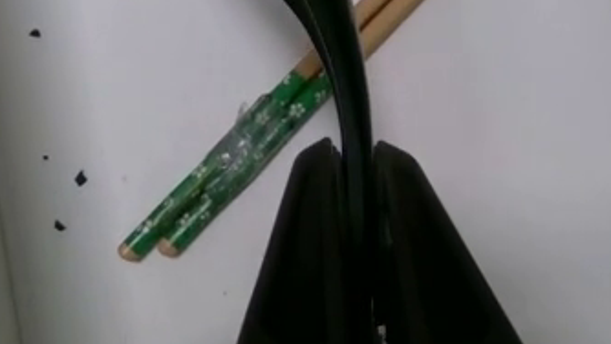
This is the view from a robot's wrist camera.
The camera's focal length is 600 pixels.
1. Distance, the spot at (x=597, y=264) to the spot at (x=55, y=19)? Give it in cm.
about 16.9 centimetres
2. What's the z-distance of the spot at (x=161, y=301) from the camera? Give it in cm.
about 16.5 centimetres
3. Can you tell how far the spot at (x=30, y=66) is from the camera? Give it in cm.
about 17.2 centimetres
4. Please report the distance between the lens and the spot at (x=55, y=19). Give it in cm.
about 17.3 centimetres
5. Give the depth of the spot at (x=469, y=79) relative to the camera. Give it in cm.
about 16.8 centimetres
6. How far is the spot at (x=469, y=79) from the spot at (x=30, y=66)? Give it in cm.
about 12.6 centimetres
